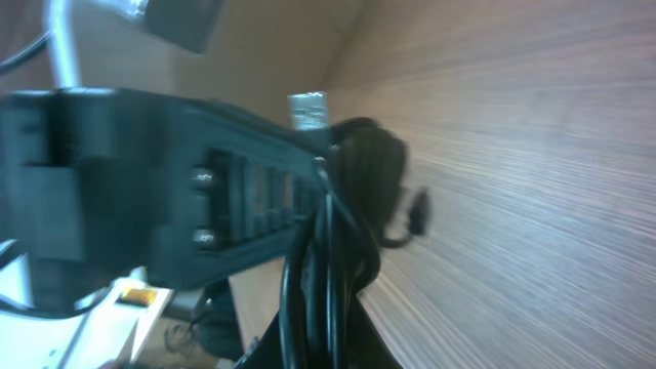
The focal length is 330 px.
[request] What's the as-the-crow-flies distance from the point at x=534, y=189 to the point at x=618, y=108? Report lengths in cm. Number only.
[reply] 8.1
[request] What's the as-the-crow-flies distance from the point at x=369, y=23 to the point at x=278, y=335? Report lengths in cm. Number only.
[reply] 80.4
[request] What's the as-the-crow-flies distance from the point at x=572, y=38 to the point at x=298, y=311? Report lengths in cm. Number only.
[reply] 36.4
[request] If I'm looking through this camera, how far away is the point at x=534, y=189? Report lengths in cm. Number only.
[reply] 27.3
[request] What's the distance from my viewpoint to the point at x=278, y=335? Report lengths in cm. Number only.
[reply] 6.5
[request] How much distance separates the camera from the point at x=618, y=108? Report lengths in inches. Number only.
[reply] 9.7
